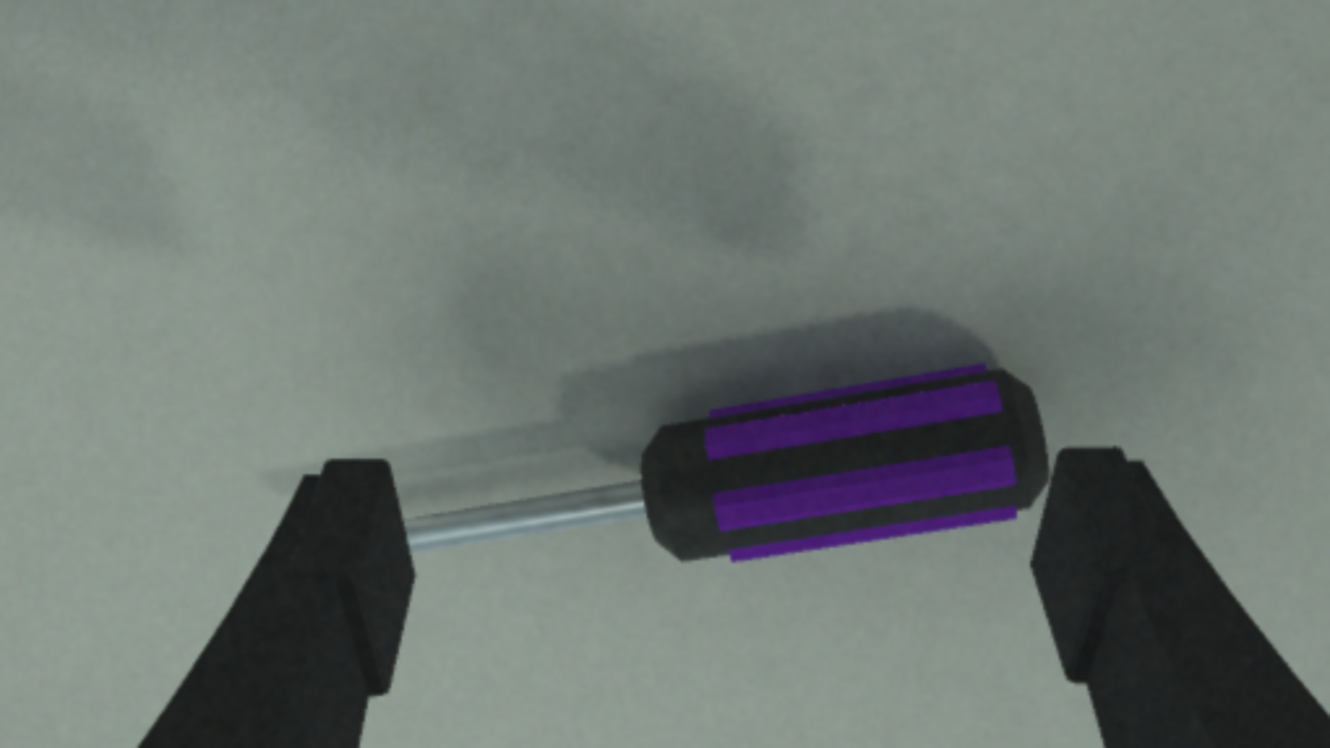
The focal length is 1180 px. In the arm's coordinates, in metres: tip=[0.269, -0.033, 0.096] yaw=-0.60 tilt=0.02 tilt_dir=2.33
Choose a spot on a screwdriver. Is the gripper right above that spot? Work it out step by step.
Screwdriver: pixel (807, 473)
Where the gripper would land: (718, 292)
Gap right in the image ≈ 0.011 m
Gap up in the image ≈ -0.017 m
Image right, in the arm's axes = (cos(yaw), sin(yaw)) = (cos(-0.60), sin(-0.60)) = (0.825, -0.565)
Image up, in the arm's axes = (-sin(yaw), cos(yaw)) = (0.565, 0.825)
Move = gap right × image right + gap up × image up = 0.011 × (0.825, -0.565) + (-0.017) × (0.565, 0.825) = (-0.001, -0.020) m
Goal = tip + move = (0.269, -0.033) + (-0.001, -0.020) = (0.268, -0.053) m
Distance to move = √((-0.001)² + (-0.020)²) = 0.02002 m
Lined up (within 0.02 m)? 0.02002 ≥ 0.02, so no
